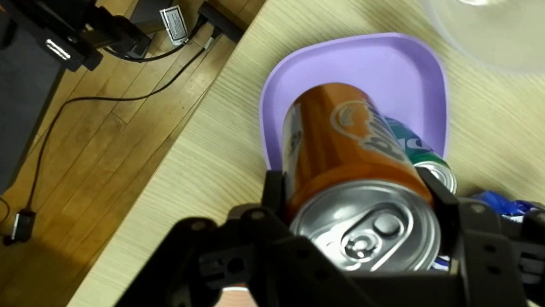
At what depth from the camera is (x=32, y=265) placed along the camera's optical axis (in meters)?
1.39

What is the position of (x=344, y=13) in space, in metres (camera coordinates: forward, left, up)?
(0.349, -0.068, 0.131)

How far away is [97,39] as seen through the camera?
345 mm

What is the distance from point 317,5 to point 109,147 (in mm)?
1031

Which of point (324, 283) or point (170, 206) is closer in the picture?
point (324, 283)

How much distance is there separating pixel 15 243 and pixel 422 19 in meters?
1.50

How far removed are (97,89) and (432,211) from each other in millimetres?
1174

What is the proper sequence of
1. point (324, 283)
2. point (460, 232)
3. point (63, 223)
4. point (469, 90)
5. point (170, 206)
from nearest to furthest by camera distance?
point (324, 283) < point (460, 232) < point (469, 90) < point (170, 206) < point (63, 223)

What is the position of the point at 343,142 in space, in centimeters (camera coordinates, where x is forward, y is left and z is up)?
(14.2, -2.7, 0.4)

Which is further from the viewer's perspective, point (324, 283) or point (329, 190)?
point (329, 190)

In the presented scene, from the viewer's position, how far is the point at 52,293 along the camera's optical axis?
4.713 ft

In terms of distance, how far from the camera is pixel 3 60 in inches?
12.68

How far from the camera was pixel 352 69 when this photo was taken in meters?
0.37

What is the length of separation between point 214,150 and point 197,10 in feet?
2.48

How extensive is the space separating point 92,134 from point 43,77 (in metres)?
0.93

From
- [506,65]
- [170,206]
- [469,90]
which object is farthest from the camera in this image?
[170,206]

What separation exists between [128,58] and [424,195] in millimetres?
1061

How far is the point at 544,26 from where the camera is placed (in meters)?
0.34

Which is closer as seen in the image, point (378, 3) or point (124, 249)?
point (378, 3)

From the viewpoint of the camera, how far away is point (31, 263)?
4.542 feet

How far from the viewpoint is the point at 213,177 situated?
0.41 m

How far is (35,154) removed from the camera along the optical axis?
120.4 cm

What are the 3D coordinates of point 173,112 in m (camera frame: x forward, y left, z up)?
(1.157, 0.304, 0.125)
